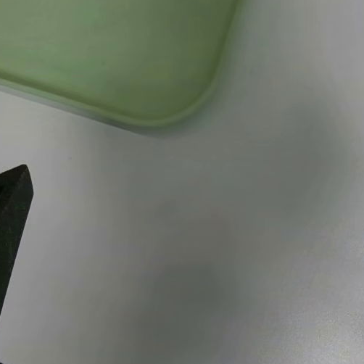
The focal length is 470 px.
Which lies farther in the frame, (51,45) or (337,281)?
(51,45)

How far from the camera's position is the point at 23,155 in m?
0.245

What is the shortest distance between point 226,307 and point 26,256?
107mm

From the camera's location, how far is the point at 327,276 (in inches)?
8.45

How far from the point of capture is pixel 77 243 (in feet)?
0.783

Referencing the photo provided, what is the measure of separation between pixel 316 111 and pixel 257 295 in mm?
89

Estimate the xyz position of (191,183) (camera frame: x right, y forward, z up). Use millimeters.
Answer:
(4, 228, -1)

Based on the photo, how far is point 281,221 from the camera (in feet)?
0.719

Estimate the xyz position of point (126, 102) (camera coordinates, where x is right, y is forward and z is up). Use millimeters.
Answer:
(-28, 233, 39)

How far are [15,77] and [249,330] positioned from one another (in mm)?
174

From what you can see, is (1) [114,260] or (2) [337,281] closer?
(2) [337,281]

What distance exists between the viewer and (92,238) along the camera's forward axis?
0.237 m

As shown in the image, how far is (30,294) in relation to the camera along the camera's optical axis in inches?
9.57

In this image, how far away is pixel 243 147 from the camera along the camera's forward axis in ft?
0.733

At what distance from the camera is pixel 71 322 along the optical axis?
9.38 inches

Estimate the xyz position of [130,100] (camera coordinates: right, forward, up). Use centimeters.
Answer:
(-2.6, 23.2, 4.0)

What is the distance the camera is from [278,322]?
21.8 cm

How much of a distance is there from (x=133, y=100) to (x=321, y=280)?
0.405 ft

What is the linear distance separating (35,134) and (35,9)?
0.209 feet

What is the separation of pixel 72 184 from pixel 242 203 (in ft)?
0.285
